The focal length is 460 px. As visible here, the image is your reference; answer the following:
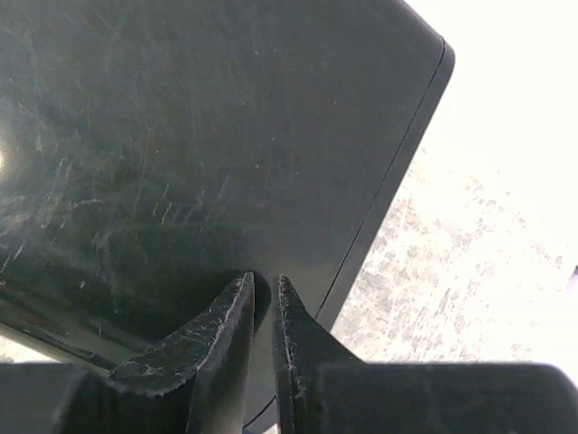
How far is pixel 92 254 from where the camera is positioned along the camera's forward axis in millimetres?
133

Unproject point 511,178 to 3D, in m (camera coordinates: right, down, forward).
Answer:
(0.225, -0.039, 0.473)

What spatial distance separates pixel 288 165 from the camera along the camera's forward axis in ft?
0.527

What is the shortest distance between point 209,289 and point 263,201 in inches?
1.35

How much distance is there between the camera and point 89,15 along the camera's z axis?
0.442 ft

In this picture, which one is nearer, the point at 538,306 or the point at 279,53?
the point at 279,53

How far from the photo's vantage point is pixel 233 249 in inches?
5.96

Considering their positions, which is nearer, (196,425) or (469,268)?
(196,425)

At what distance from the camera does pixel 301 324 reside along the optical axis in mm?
100

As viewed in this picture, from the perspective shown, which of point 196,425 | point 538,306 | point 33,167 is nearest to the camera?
point 196,425

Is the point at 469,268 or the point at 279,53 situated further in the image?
the point at 469,268

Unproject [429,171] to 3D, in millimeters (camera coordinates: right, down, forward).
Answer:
(128, -42, 428)

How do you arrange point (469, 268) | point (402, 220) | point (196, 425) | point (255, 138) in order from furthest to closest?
point (469, 268)
point (402, 220)
point (255, 138)
point (196, 425)

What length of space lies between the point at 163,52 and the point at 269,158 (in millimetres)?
47

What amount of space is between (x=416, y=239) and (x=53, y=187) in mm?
344

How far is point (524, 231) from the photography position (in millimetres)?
480

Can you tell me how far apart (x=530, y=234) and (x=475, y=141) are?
0.120 meters

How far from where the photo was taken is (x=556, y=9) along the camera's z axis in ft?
1.068

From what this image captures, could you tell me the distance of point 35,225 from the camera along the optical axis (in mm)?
127

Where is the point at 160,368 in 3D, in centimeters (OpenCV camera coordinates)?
(-2.1, 2.5, 7.4)

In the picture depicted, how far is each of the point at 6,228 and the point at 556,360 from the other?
1.782ft

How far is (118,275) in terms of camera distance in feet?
0.448

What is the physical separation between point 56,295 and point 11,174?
3.6 cm
